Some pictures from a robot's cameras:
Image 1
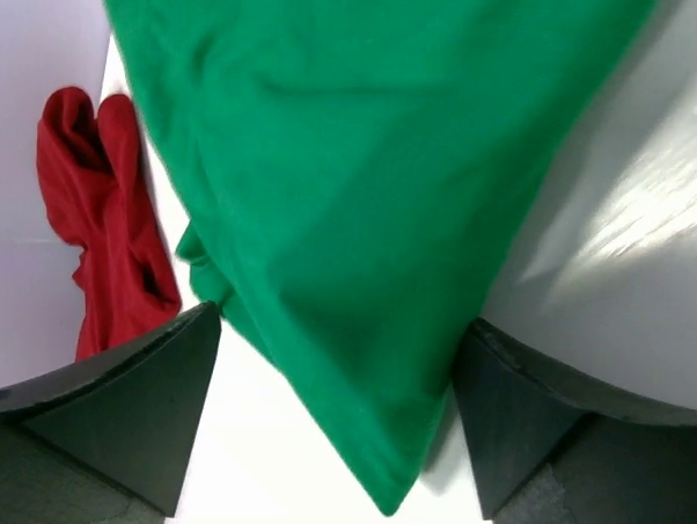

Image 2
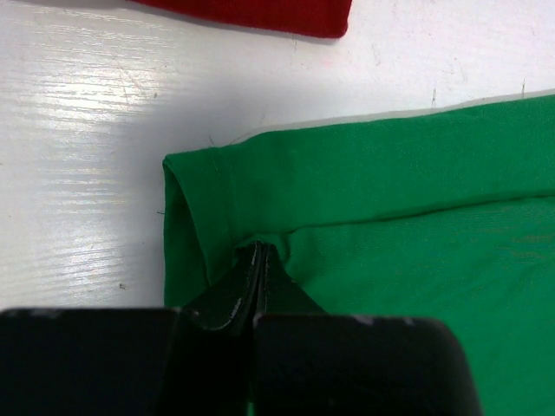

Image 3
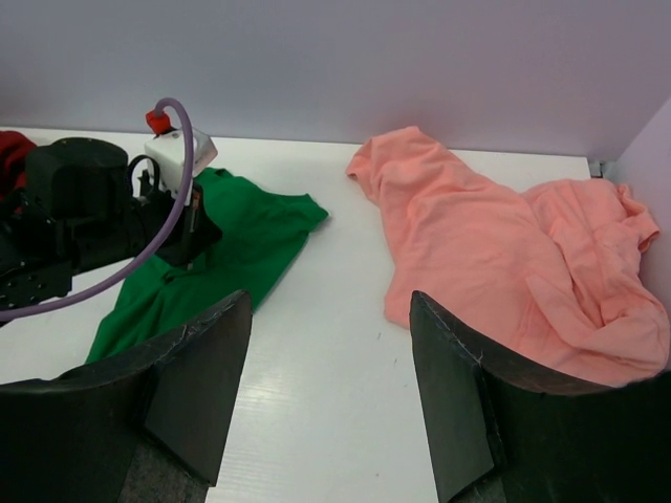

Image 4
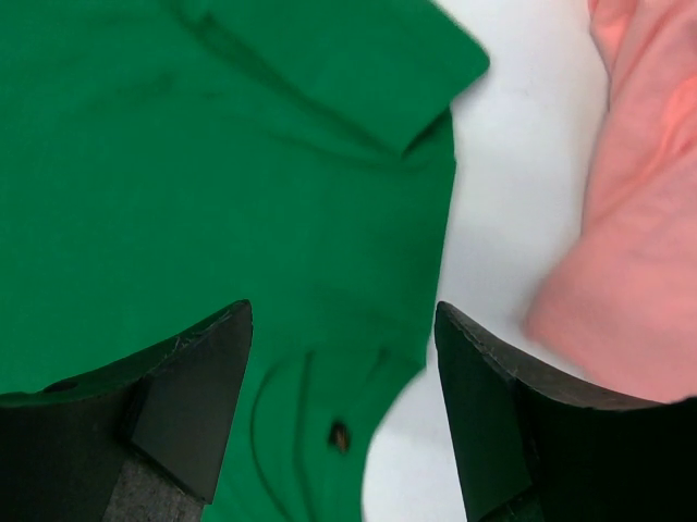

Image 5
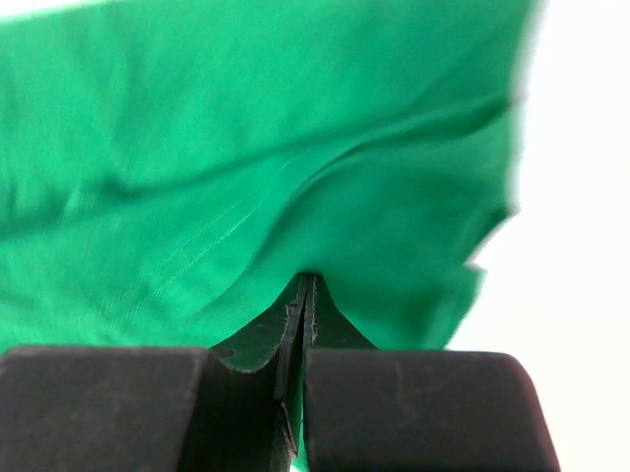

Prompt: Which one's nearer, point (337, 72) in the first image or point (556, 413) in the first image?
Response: Closer: point (556, 413) in the first image

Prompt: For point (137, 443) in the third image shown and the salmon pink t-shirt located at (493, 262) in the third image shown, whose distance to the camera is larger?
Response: That's the salmon pink t-shirt located at (493, 262) in the third image shown.

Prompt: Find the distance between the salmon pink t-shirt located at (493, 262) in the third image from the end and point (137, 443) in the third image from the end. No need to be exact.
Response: Close to 51 centimeters.

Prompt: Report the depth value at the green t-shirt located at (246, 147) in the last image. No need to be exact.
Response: Around 13 centimeters.

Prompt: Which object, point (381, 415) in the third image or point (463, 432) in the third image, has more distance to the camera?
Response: Point (381, 415) in the third image is the farther one.

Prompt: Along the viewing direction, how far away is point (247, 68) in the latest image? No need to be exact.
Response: The depth is 11 centimeters.

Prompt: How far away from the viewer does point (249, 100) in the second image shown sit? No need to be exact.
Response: Maybe 14 centimeters.

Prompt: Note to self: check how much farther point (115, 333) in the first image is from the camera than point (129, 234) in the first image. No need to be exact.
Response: Just about 6 centimeters.

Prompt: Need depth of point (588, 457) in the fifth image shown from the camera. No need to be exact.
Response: 22 centimeters or so.

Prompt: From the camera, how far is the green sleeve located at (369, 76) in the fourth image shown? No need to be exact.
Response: Around 23 centimeters.

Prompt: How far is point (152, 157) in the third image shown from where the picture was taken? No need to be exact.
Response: Looks like 41 centimeters.

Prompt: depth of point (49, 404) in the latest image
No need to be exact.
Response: I'd say 3 centimeters.

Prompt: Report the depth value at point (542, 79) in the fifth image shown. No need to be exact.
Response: It's 12 centimeters away.

